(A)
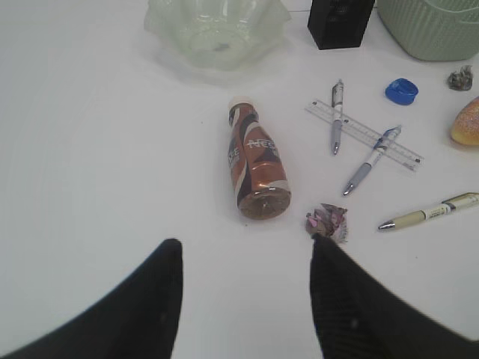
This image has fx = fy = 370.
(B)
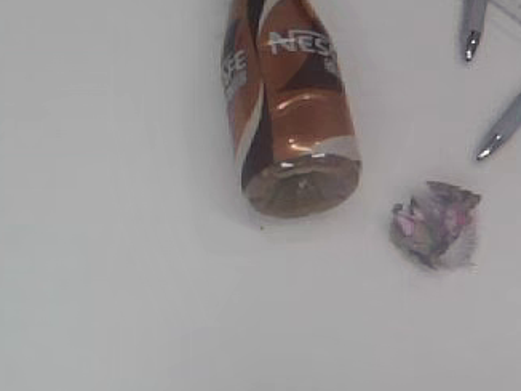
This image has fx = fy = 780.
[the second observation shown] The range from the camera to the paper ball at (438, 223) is 378 mm.
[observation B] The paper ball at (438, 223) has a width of 42 mm.
